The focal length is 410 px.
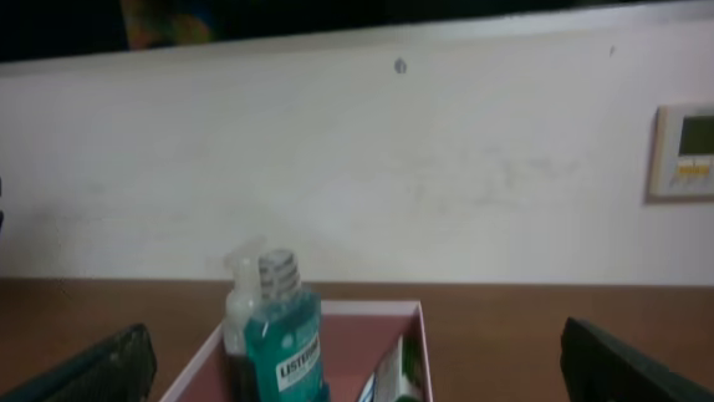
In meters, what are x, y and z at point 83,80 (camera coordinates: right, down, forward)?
(-0.448, -0.198, 0.643)

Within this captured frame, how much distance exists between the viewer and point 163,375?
1.497 feet

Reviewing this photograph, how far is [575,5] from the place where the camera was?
536mm

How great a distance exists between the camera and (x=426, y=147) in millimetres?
601

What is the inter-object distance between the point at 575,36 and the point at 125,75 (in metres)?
0.67

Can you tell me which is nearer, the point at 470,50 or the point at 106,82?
the point at 470,50

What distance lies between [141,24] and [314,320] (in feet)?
1.84

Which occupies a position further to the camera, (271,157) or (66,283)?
(66,283)

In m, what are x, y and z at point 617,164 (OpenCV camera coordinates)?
(0.365, -0.051, 0.570)

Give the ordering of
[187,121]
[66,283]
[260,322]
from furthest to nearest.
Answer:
[66,283] > [187,121] > [260,322]

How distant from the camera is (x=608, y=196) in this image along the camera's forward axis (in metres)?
0.58

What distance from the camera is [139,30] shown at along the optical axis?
62.2 cm

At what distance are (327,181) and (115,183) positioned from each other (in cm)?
37.5

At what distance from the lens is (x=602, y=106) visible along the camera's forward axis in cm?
55.4

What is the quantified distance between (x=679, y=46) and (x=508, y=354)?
450mm

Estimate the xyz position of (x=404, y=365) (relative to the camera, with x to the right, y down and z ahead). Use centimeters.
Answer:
(4.3, 14.8, 36.5)

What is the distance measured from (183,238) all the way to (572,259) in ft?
2.07

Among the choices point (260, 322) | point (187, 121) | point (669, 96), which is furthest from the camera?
point (187, 121)

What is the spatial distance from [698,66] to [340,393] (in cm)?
60.2

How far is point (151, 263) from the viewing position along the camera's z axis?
2.344ft

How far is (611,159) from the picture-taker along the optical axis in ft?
1.87

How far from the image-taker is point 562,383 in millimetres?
418

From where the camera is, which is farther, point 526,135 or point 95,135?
point 95,135
